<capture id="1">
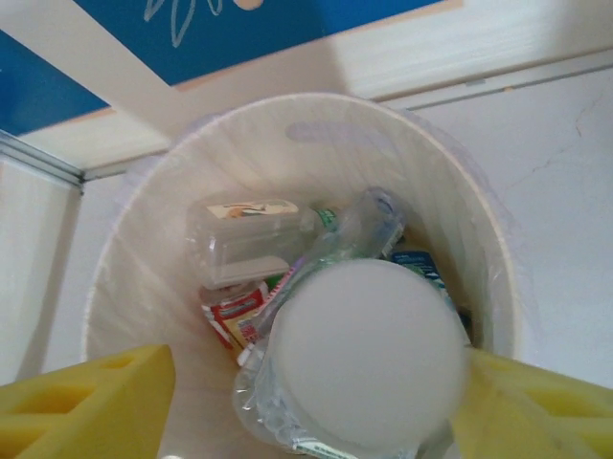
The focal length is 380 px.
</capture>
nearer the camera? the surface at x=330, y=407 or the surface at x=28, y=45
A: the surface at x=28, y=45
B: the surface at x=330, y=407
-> B
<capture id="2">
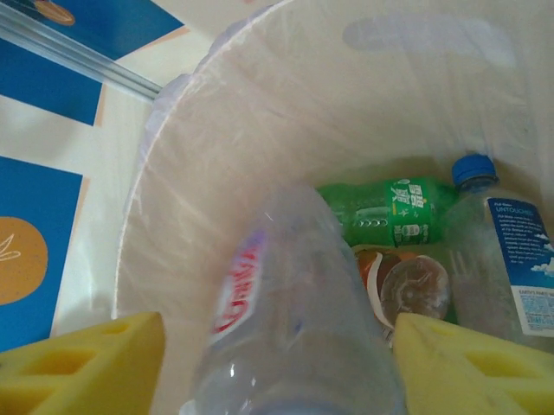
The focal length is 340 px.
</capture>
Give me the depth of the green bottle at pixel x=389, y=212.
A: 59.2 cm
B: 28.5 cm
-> B
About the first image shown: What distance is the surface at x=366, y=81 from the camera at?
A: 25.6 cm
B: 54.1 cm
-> B
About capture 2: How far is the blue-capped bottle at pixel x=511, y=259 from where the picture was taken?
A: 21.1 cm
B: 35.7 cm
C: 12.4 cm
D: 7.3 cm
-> A
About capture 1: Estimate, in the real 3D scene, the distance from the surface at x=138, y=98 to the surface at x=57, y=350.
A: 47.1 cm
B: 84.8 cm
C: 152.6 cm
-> A
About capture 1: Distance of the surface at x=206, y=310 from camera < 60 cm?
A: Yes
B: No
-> A
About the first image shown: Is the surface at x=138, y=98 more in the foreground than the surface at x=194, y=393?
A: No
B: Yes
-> A
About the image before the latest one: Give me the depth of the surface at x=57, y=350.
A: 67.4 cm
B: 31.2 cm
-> A
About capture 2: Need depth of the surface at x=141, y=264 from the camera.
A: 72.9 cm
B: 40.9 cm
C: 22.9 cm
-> C
